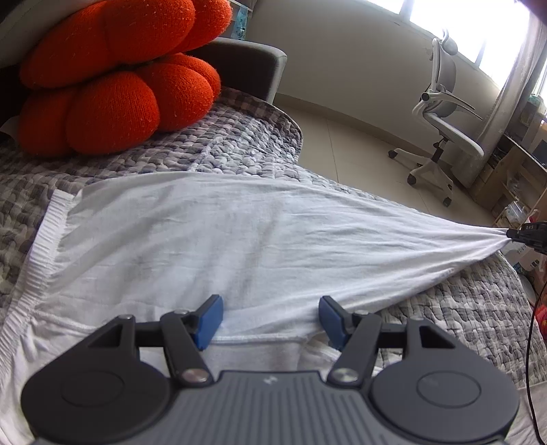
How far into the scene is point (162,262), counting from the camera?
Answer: approx. 172 mm
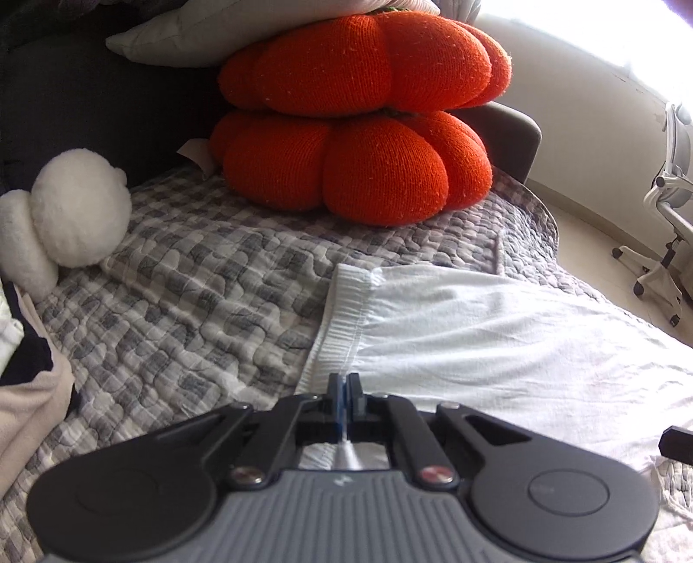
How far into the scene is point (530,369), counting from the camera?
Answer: approx. 184 mm
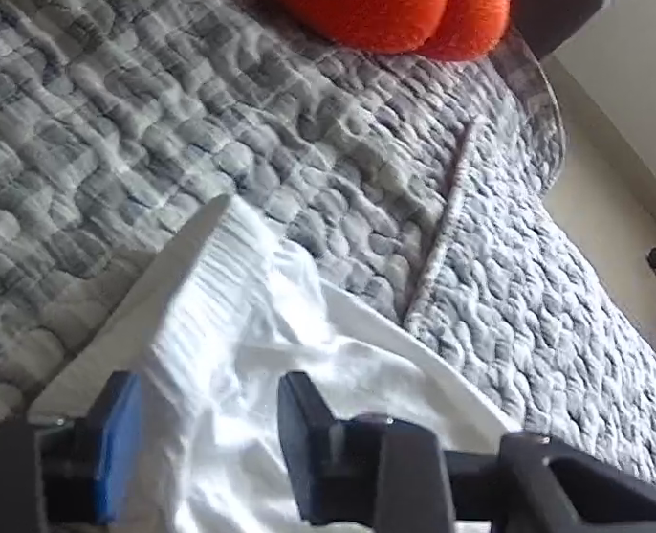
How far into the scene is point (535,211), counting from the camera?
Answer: approx. 515 mm
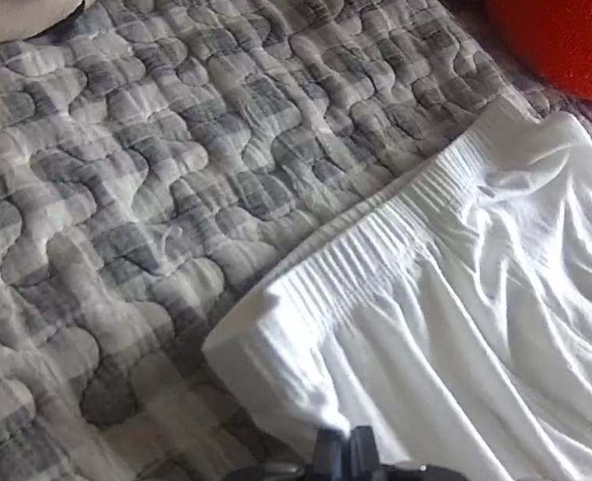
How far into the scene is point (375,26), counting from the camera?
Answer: approx. 285 mm
